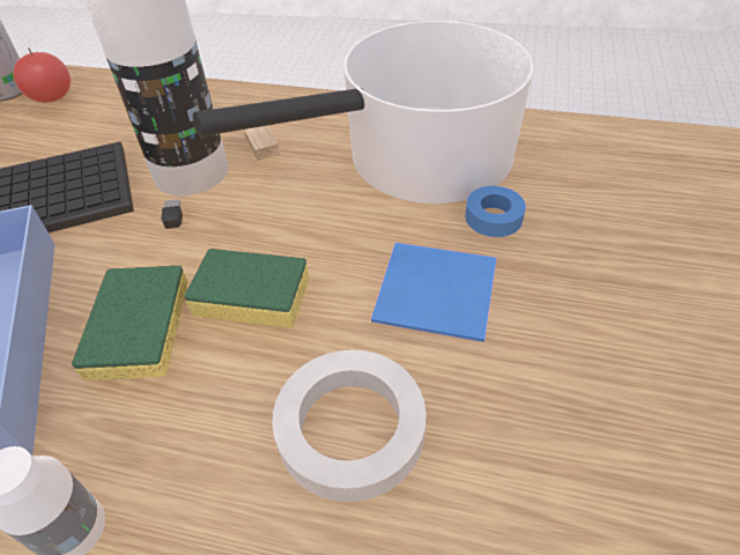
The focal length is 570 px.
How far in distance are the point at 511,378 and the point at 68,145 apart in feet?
2.017

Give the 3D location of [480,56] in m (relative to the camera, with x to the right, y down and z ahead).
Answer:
(0.132, -0.265, 0.686)

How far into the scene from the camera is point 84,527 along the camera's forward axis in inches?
14.96

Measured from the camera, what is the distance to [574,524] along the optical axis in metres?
0.395

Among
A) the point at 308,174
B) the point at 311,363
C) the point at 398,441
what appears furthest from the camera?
the point at 308,174

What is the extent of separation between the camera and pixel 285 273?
1.722 ft

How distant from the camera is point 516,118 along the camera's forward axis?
594mm

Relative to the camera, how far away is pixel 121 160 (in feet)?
2.230

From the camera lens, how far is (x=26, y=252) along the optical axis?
52.3cm

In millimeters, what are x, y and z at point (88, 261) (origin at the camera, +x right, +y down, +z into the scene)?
(-287, -16, 584)

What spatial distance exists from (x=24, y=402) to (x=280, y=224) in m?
0.285

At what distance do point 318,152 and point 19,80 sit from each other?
42.0cm

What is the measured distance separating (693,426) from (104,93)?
0.821 metres

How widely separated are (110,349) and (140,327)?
1.16 inches

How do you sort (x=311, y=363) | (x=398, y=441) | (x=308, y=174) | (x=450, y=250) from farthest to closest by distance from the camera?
(x=308, y=174)
(x=450, y=250)
(x=311, y=363)
(x=398, y=441)

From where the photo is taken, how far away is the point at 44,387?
483 millimetres

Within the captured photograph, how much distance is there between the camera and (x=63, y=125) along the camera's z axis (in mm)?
761

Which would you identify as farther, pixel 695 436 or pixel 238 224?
pixel 238 224

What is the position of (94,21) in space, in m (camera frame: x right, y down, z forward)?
(-0.251, -0.233, 0.522)

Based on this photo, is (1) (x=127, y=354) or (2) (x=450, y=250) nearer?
(1) (x=127, y=354)

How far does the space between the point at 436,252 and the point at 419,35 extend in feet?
0.950

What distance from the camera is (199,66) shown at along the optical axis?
581 millimetres

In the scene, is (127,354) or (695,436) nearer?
(695,436)
